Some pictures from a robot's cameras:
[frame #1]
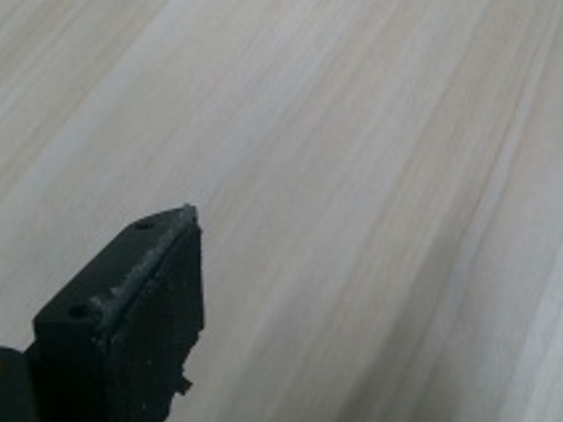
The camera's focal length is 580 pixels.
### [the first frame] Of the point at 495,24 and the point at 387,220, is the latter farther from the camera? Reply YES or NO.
NO.

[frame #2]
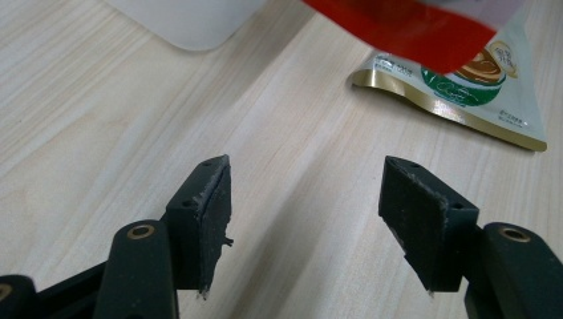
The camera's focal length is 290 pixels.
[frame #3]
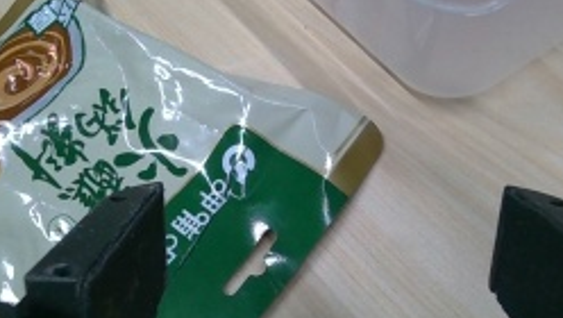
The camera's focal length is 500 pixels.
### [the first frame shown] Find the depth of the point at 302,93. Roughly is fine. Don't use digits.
Sixteen centimetres.

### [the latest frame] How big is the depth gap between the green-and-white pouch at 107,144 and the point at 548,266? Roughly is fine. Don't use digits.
Ten centimetres.

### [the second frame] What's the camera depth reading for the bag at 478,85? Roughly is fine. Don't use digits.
Seventeen centimetres.

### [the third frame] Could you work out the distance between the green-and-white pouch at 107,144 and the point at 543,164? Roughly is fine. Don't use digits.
Fifteen centimetres.

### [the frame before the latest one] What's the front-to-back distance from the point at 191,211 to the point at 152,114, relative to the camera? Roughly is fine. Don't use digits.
Nine centimetres.

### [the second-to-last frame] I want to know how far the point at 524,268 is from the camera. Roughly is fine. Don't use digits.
Five centimetres.

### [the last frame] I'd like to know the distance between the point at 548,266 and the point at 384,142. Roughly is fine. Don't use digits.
Ten centimetres.

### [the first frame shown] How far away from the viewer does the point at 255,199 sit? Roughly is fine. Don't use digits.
Fifteen centimetres.

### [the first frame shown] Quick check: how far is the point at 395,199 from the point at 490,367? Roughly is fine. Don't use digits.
Five centimetres.

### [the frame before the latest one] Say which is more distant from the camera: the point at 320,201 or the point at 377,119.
The point at 377,119.

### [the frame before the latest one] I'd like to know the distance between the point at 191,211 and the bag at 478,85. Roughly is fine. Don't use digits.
Nineteen centimetres.

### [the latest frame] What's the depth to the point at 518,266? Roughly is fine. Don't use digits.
Nine centimetres.

